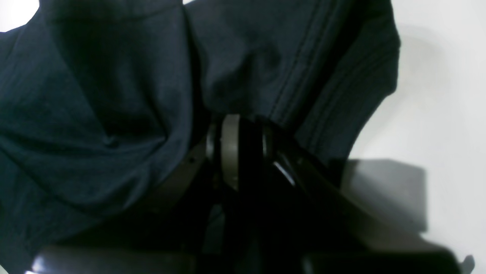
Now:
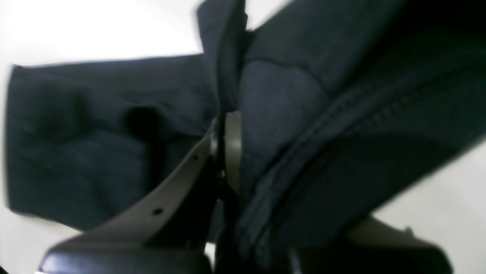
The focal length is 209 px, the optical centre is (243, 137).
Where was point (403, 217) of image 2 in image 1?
out of view
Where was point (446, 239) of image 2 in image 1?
out of view
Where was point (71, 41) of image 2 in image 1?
out of view
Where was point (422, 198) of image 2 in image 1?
out of view
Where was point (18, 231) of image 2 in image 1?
out of view
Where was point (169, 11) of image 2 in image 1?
out of view
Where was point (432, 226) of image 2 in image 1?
out of view
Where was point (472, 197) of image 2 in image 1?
out of view
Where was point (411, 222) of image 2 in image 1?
out of view
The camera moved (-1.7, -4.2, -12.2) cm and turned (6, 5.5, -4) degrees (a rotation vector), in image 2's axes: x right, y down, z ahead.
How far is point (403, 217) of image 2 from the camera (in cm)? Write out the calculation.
Same point in image 1: out of view, so can't triangulate
Depth ~ 22.4 cm
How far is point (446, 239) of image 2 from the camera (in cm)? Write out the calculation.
Same point in image 1: out of view, so can't triangulate
Depth ~ 21.6 cm
